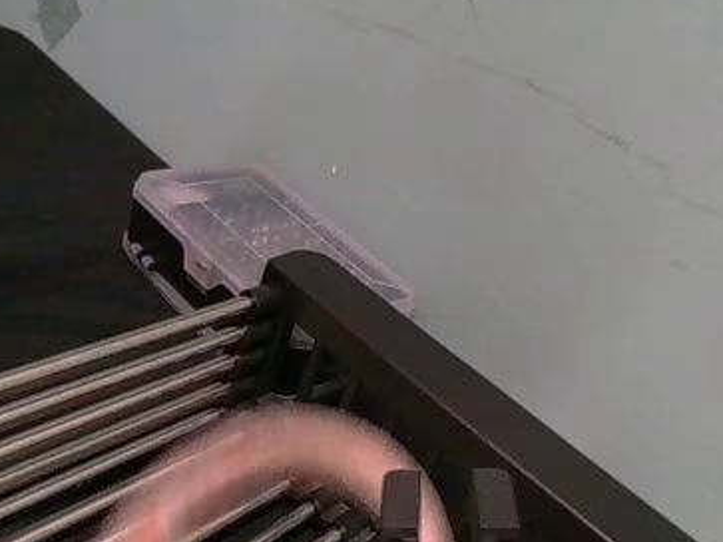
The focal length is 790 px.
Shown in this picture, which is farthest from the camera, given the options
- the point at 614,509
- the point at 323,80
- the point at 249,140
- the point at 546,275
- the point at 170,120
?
the point at 170,120

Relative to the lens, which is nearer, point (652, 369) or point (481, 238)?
point (652, 369)

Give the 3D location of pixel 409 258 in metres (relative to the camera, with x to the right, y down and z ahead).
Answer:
(0.027, -0.008, 0.444)

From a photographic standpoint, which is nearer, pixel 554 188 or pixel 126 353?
pixel 126 353

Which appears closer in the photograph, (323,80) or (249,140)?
(323,80)

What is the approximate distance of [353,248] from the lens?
1.505 ft

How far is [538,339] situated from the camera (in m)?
0.393

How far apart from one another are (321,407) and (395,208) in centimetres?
13.6

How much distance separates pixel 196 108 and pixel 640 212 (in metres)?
0.335

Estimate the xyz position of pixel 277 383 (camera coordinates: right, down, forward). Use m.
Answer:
(-0.038, 0.052, 0.370)

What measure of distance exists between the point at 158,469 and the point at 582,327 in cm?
20.2

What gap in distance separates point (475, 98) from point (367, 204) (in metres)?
0.099

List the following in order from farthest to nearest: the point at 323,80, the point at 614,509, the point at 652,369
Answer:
the point at 323,80
the point at 652,369
the point at 614,509

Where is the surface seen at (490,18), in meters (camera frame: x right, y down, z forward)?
(0.063, -0.123, 0.376)

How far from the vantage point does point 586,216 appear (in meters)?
0.360

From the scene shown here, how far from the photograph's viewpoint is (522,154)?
378mm

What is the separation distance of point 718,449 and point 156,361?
0.241m

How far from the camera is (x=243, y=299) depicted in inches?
13.00

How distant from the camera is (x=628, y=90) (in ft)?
1.096

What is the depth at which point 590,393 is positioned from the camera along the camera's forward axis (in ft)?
1.238

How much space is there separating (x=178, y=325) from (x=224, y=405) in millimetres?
71

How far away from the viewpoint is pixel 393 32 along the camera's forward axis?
42.1 cm

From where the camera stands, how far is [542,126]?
0.367 m
